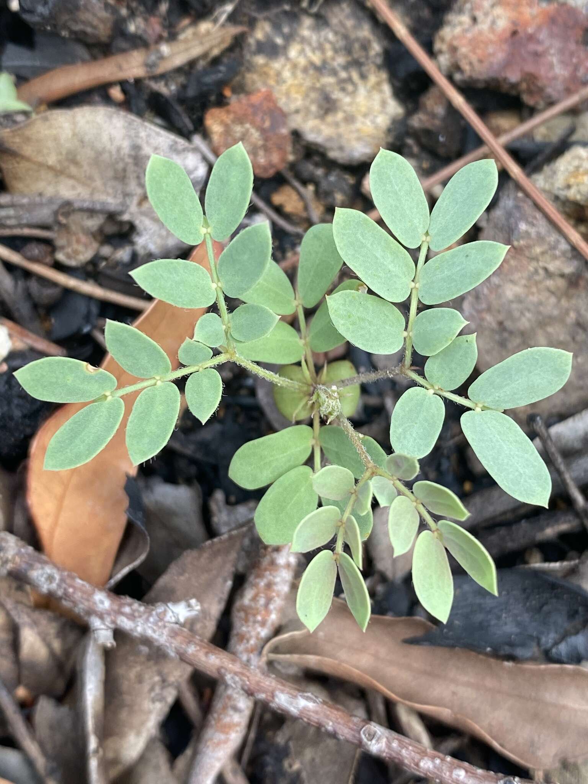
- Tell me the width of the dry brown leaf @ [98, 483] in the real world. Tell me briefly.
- Probably around 1.6 cm.
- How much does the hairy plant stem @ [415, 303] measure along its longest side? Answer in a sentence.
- My estimate is 1.9 cm.
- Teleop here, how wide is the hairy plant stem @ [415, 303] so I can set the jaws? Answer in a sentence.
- That'd be about 0.1 cm.
